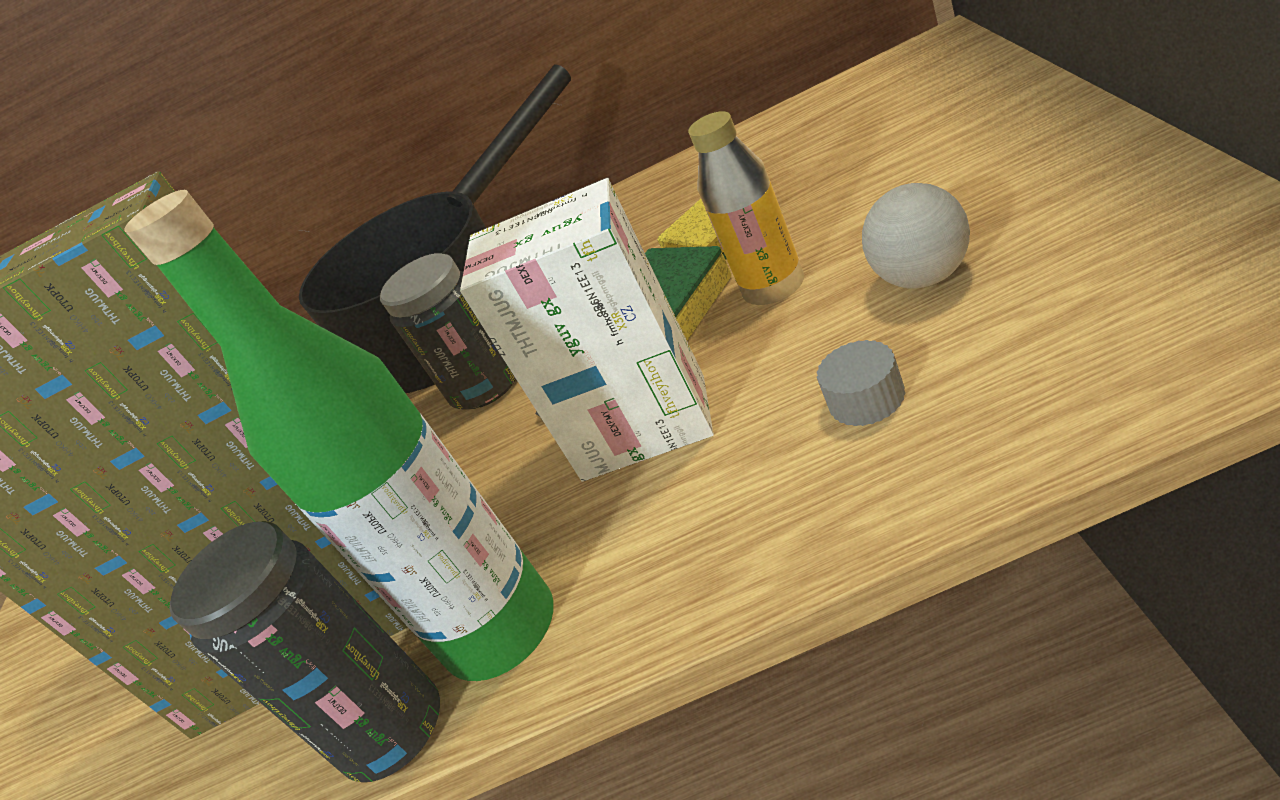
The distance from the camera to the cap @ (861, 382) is 0.569 m.
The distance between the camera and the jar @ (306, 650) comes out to 0.467 m.
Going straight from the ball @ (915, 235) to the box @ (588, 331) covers 0.216 m.
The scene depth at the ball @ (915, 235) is 0.610 m.
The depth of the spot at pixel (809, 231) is 0.765 m.
